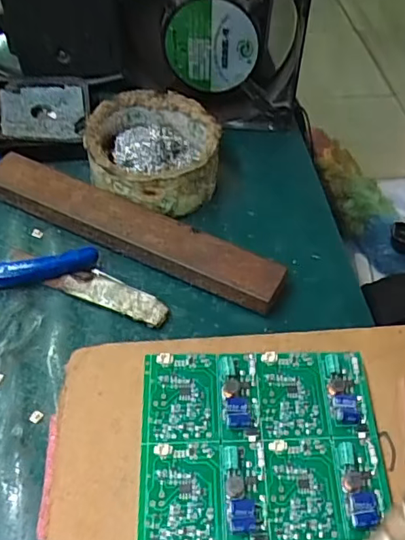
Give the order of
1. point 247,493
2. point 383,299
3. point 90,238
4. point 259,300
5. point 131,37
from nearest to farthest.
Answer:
point 247,493
point 259,300
point 90,238
point 131,37
point 383,299

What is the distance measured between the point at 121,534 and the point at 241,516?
0.05 metres

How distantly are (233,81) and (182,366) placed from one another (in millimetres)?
234

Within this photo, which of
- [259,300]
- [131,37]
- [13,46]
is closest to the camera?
[259,300]

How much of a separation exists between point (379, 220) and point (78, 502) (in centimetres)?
73.8

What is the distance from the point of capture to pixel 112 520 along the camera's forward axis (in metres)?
0.21

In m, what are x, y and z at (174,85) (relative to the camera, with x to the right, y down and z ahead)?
(-0.019, -0.131, 0.402)

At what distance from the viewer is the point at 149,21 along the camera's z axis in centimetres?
37.0

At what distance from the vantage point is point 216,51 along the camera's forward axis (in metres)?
0.38

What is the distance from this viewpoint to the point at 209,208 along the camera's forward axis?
0.36 metres

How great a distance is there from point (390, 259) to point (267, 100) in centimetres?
48.8

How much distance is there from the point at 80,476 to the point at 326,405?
116mm

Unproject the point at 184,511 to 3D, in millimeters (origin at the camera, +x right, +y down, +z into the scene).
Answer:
(-8, 100, 205)

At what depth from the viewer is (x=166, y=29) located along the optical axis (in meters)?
0.37

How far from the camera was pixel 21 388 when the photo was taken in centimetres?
27.2

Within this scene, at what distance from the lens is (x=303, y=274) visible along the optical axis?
0.33m

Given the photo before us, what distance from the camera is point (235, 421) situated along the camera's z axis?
0.22 m

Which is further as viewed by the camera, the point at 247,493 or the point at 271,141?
the point at 271,141

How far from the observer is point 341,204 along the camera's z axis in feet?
2.85

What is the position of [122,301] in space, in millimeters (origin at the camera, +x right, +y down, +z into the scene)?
(-46, 19, 304)

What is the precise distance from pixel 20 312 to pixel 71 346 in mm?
38

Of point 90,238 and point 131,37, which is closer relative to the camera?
point 90,238

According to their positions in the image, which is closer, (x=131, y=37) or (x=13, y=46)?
(x=131, y=37)
